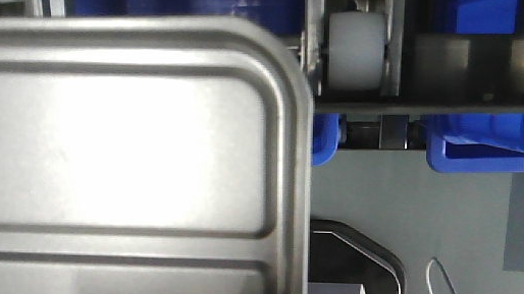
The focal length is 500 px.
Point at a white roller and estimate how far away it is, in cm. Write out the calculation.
Position in the image: (357, 34)
Edges: (328, 50), (383, 50)
Apparent span = 383 - 328 = 55 px
Real span: about 2.4 cm
Distance from the camera = focal length * real span / apparent span = 500 * 2.4 / 55 = 21.8 cm
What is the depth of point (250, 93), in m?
0.111
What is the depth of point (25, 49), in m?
0.112
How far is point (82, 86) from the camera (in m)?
0.113
